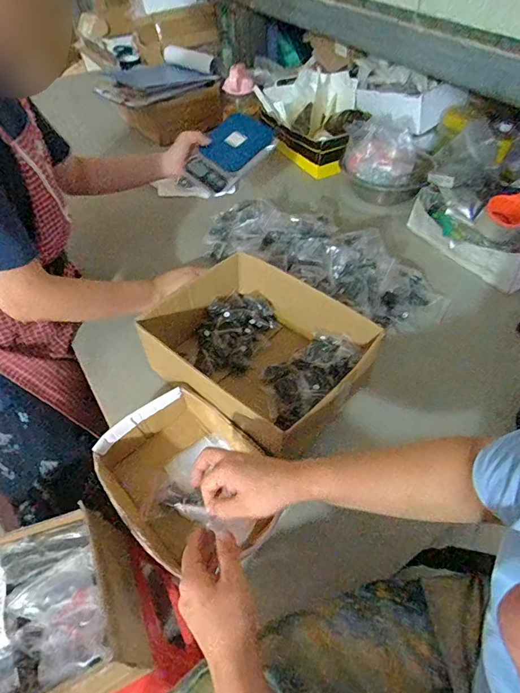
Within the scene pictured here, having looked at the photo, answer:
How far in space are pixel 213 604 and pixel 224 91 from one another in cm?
141.8

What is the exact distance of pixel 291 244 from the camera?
34.53 inches

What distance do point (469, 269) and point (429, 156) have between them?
44.6 centimetres

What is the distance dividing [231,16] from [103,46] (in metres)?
0.961

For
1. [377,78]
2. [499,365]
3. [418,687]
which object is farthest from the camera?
[377,78]

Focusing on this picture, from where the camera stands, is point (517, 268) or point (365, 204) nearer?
point (517, 268)

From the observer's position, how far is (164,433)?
0.653m

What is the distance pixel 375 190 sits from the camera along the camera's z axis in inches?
41.86

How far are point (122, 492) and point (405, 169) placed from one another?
1063 mm

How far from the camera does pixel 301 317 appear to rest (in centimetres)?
76.5

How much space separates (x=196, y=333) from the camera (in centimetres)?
73.0

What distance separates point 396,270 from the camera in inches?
33.95

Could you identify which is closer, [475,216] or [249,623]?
[249,623]

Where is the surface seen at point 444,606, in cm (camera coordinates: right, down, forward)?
(20.3, 28.6, 44.7)

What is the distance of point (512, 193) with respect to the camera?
864mm

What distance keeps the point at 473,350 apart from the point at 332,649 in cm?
59.6

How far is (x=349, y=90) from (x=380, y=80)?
104 millimetres

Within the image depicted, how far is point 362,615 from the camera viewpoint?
44.3 cm

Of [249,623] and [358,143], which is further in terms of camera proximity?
[358,143]

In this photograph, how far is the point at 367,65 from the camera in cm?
123.0

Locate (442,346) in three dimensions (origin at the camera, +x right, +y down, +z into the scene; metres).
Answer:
(0.360, 0.001, 0.799)

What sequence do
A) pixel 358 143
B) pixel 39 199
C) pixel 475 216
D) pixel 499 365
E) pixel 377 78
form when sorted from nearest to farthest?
pixel 39 199, pixel 499 365, pixel 475 216, pixel 358 143, pixel 377 78

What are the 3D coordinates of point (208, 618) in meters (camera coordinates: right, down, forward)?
(-0.045, 0.237, 0.353)
